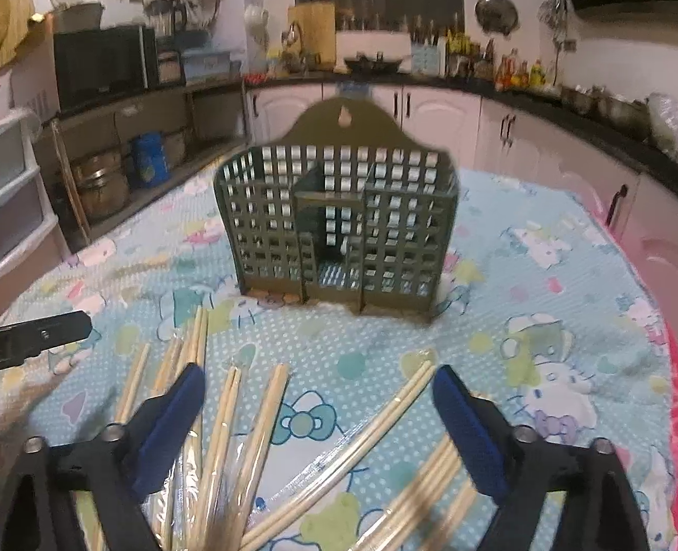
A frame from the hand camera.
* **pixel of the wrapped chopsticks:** [363, 435]
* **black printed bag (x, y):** Not in frame.
